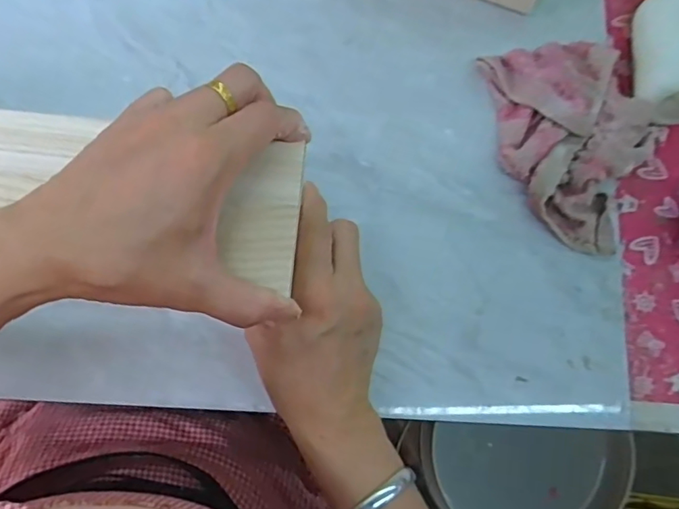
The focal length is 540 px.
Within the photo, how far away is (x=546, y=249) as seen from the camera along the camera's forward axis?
41.0 cm

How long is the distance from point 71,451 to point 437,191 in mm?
328

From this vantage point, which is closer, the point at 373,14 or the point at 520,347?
the point at 520,347

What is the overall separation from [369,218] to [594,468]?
54.3 cm

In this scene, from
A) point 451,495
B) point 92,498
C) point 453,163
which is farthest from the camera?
point 451,495

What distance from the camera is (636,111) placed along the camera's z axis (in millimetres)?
418

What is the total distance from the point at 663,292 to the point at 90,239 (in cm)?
40.4

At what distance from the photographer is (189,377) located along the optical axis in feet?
1.243

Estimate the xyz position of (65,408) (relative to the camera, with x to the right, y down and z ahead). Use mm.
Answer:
(-214, 120, 406)

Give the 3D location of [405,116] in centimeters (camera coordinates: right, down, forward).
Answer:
(5.2, -10.9, 42.7)

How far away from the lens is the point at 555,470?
0.755 m

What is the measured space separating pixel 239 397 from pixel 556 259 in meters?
0.254

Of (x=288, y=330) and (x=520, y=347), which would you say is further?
(x=520, y=347)

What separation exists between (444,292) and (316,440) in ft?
0.492

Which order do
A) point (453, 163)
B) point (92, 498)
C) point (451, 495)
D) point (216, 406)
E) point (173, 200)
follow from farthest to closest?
point (451, 495) → point (453, 163) → point (216, 406) → point (92, 498) → point (173, 200)

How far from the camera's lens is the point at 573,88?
1.342 ft

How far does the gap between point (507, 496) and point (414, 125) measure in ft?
1.993

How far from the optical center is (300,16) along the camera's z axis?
1.430 feet

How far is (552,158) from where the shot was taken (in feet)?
1.330

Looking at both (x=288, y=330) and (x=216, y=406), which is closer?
(x=288, y=330)

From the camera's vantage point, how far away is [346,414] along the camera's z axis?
316mm

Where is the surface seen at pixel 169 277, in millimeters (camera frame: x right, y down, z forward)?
(-75, 10, 234)

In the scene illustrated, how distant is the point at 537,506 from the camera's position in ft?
2.489
